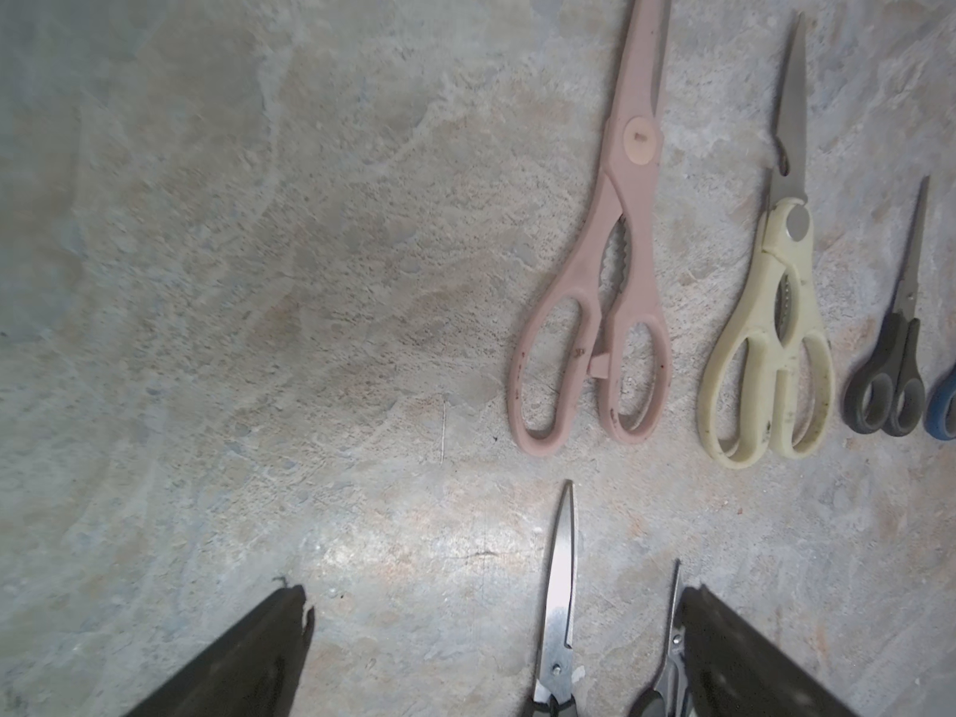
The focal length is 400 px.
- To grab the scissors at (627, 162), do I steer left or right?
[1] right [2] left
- 1
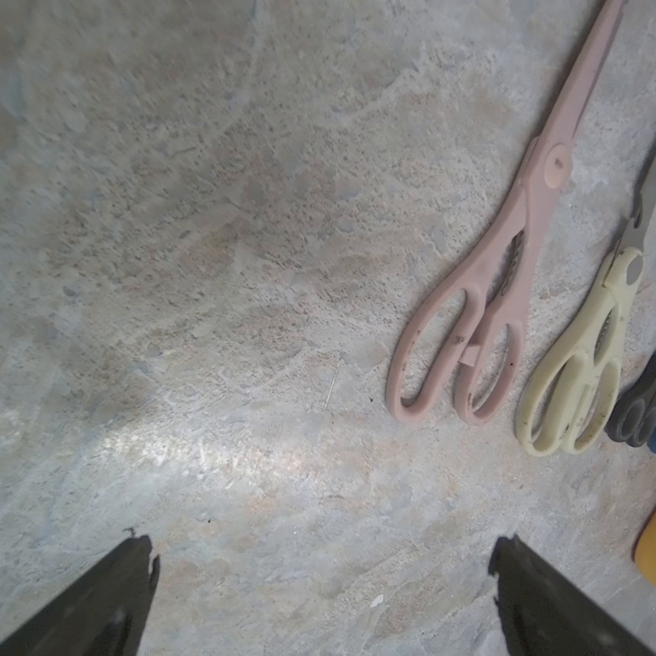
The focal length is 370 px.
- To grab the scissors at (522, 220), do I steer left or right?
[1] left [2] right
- 2
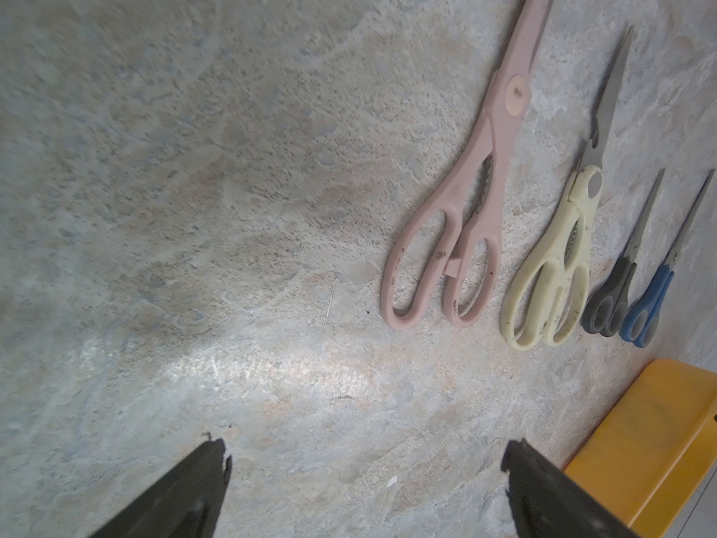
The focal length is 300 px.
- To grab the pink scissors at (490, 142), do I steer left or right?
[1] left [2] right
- 2
